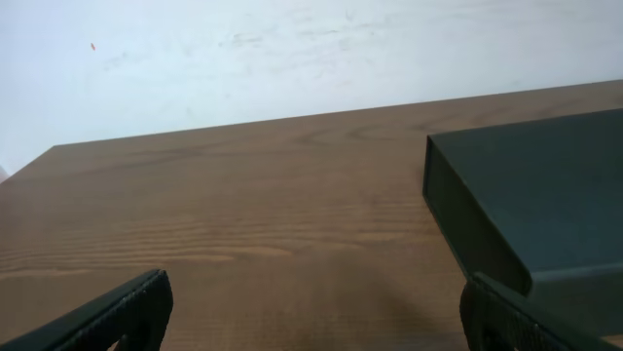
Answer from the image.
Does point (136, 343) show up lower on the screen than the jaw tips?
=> Yes
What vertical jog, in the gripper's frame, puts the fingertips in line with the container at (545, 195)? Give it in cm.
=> Down 4.4 centimetres
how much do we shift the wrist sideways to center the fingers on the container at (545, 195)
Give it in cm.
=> Right 17.5 centimetres
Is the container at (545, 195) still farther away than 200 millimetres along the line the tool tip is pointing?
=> No
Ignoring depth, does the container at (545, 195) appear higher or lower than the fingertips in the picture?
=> Higher
